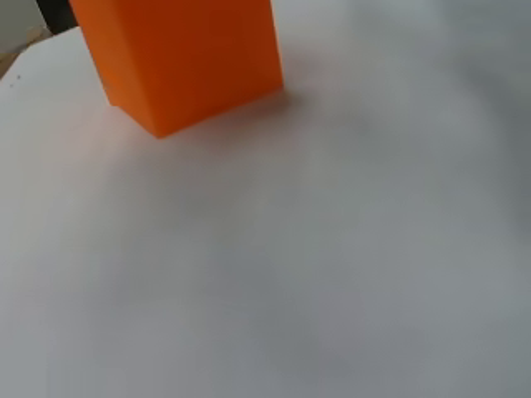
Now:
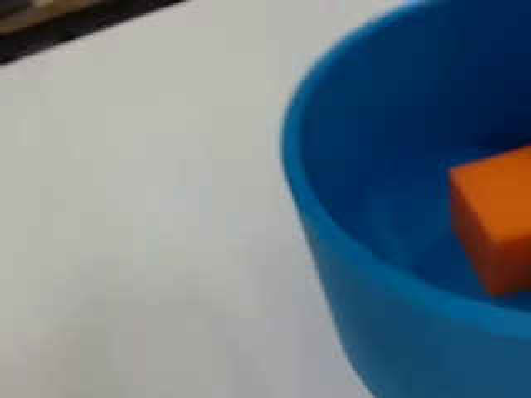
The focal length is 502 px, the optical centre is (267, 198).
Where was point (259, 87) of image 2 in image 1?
out of view
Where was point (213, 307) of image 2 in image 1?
out of view
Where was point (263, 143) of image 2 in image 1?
out of view
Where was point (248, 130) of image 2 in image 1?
out of view
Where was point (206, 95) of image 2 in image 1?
out of view
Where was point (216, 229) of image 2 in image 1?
out of view
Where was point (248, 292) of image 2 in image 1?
out of view
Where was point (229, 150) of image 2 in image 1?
out of view
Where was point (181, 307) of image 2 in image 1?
out of view
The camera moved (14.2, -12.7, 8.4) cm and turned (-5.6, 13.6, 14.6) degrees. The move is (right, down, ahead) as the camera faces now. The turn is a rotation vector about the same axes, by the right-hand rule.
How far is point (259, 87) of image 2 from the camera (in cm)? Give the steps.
In image 1: out of view, so can't triangulate
Depth by eye ~ 36.9 cm
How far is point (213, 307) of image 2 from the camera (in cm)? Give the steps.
In image 1: out of view, so can't triangulate
Depth by eye ~ 25.1 cm
